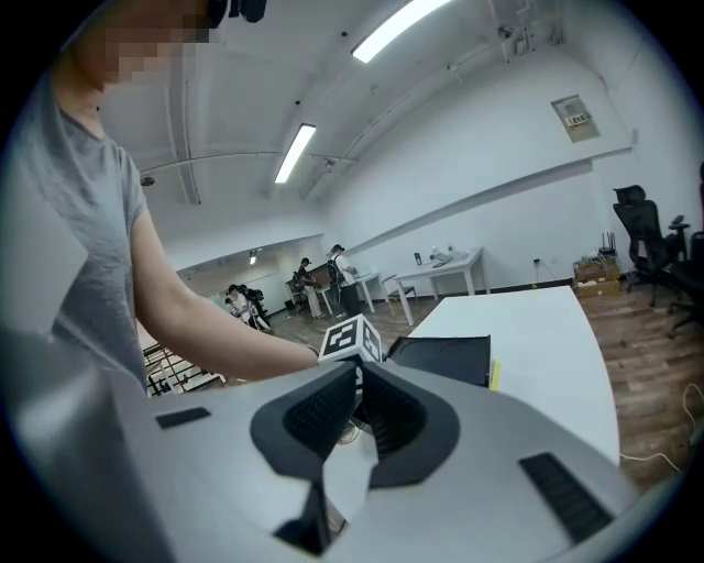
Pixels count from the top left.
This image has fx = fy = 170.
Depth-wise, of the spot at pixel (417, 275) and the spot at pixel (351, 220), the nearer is the spot at pixel (417, 275).
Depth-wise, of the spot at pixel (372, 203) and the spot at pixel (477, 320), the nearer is the spot at pixel (477, 320).
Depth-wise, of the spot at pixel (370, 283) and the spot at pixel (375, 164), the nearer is the spot at pixel (375, 164).
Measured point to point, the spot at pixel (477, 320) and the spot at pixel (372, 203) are 293 cm apart.
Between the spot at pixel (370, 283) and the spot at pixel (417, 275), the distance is 201 cm.
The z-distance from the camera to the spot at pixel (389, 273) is 335 cm.
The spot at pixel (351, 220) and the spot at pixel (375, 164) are 125 cm apart.
